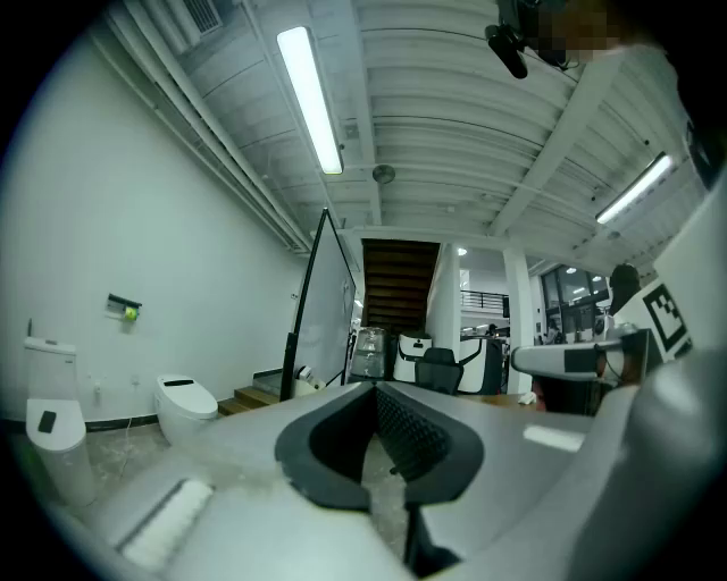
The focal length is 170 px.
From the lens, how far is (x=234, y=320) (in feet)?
6.382

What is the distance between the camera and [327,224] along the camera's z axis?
0.799 m

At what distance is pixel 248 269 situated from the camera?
2.164 meters

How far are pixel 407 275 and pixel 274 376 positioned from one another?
3031mm

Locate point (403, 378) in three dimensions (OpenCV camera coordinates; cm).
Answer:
(62.4, 141.3, 257.9)

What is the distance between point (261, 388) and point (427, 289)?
10.866 feet

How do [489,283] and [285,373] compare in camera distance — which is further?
[489,283]

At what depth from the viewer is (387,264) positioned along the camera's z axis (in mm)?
3140

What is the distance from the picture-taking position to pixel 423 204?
207.5cm

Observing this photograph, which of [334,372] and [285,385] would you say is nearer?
[285,385]

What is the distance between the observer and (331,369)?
3.756ft

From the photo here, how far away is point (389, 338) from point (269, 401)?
2199 millimetres

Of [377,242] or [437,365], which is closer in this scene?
[437,365]

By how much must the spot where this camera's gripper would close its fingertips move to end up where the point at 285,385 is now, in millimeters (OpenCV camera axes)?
(-295, 285, 432)

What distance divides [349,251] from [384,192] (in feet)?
5.223

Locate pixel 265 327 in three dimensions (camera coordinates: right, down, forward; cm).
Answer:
(-164.4, 58.6, 255.5)

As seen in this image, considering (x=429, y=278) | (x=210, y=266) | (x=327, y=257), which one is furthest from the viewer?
(x=429, y=278)

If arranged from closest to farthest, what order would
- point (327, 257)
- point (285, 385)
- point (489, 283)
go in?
point (285, 385)
point (327, 257)
point (489, 283)

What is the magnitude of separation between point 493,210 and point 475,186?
1.736 feet

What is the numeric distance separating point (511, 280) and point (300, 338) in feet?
8.971

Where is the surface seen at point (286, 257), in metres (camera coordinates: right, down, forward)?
(-1.489, -0.662, 3.050)

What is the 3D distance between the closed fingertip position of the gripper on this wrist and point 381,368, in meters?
2.924

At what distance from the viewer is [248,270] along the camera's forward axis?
216.5cm

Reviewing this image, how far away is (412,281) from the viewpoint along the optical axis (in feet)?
10.622

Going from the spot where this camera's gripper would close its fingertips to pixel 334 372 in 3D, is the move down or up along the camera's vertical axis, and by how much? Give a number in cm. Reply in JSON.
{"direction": "down", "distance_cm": 57.2}

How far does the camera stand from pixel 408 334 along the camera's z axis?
288.4cm

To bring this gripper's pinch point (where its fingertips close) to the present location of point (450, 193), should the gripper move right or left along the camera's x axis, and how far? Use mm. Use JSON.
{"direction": "right", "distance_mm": 1028}
